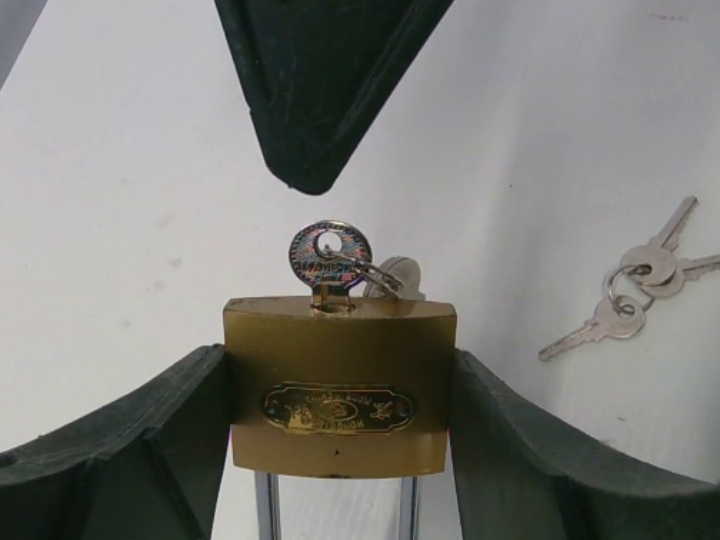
Of the surface at (519, 69) and the padlock at (339, 406), the more distant from the viewpoint is the surface at (519, 69).
Of the surface at (65, 142) and the surface at (639, 146), the more distant from the viewpoint is the surface at (65, 142).
Of the surface at (150, 117) and the surface at (317, 323), the more distant from the viewpoint is the surface at (150, 117).
